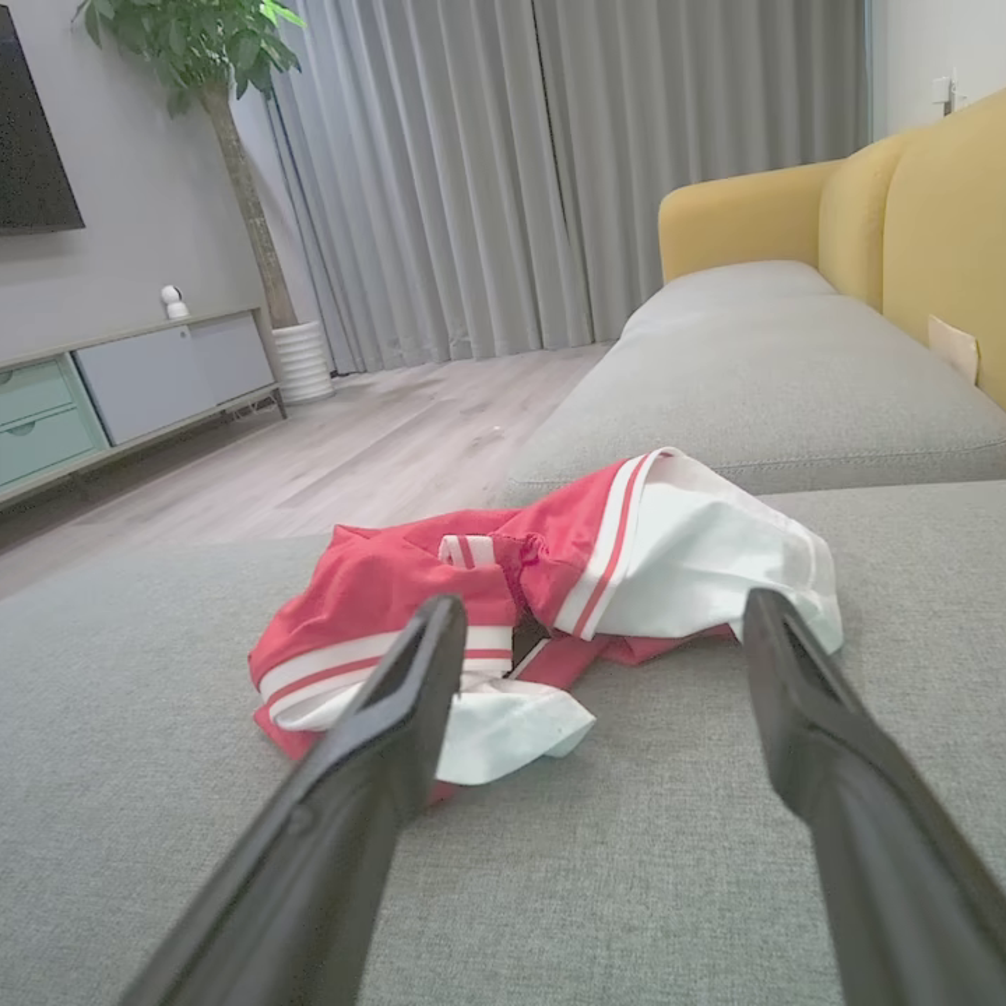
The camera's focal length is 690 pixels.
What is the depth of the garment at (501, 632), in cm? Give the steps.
Real span ≈ 23.4 cm
Edge pixels: (261, 691), (828, 553)
Apparent span = √((828 - 261)² + (691 - 553)²) = 584 px
Distance = focal length · real span / apparent span = 690 · 23.4 / 584 = 27.6 cm
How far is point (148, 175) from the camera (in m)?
2.831
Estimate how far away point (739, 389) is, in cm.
80.4
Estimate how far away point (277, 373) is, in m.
3.222
